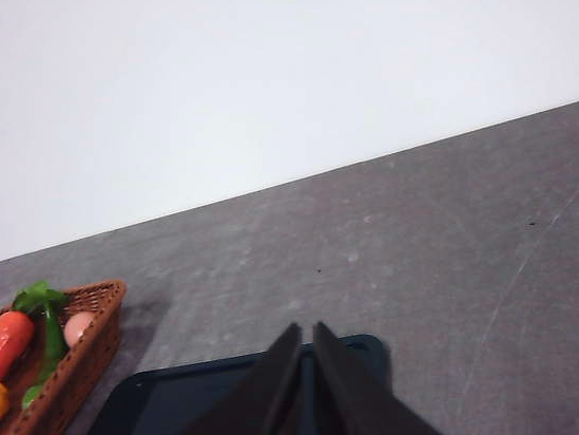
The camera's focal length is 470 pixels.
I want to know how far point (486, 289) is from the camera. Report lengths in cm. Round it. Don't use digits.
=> forty-one centimetres
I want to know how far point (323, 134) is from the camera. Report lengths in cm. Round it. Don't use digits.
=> seventy-three centimetres
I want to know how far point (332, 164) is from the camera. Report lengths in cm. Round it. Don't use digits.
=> seventy-six centimetres
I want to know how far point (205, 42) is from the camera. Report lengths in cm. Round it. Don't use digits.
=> sixty-nine centimetres
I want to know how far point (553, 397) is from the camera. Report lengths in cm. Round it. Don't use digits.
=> thirty centimetres
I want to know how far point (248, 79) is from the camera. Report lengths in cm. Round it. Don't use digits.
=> seventy-one centimetres
